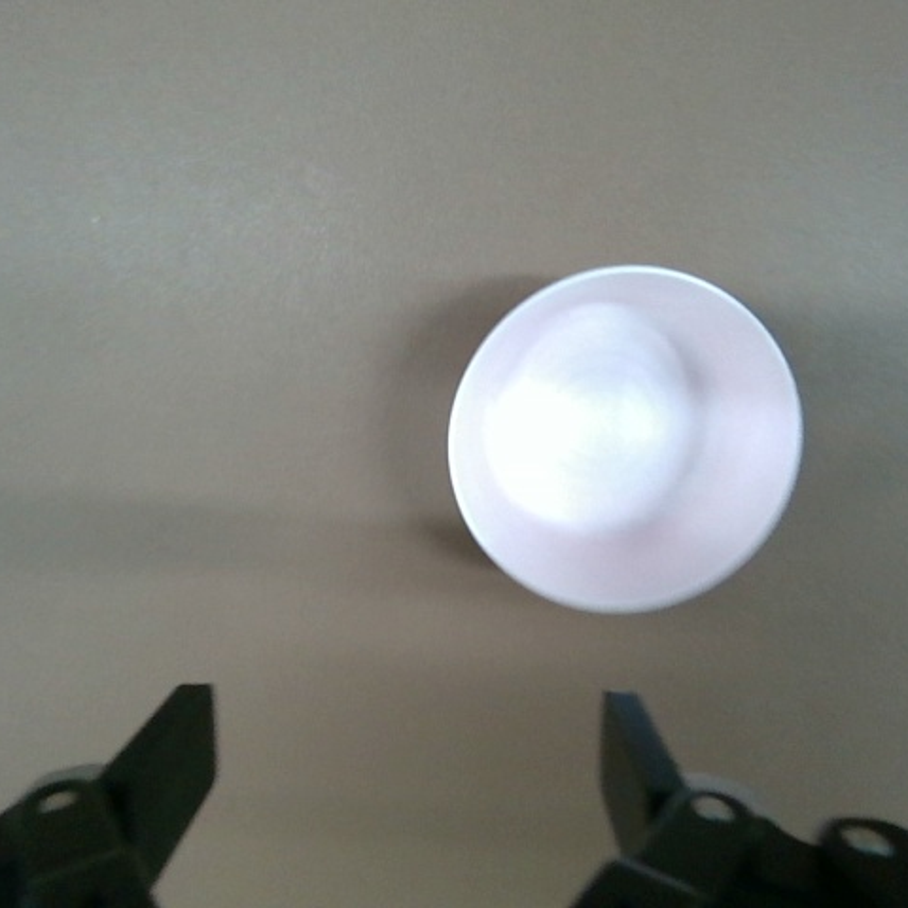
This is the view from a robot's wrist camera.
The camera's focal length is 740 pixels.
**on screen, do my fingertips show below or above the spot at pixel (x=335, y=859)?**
Above

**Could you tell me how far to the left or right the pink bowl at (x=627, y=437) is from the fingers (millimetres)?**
Right by 81 millimetres

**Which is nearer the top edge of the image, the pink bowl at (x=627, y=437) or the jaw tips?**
The pink bowl at (x=627, y=437)

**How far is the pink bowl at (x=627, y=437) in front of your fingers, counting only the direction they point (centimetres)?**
Roughly 14.3 centimetres

